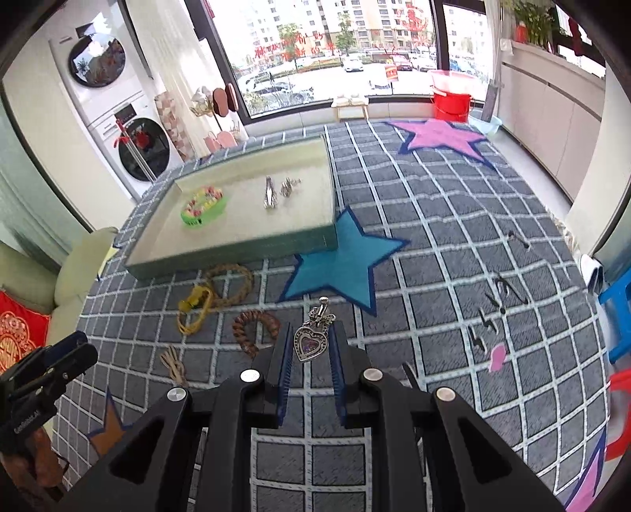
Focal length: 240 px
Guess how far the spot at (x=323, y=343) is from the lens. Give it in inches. about 5.0 inches
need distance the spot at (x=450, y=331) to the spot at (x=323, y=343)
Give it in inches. about 4.5 inches
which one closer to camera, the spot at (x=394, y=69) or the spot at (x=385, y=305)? the spot at (x=385, y=305)
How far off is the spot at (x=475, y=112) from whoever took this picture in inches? about 51.2 inches
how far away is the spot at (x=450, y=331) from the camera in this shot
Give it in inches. about 6.6 inches
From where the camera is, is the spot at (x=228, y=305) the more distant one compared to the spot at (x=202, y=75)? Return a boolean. false
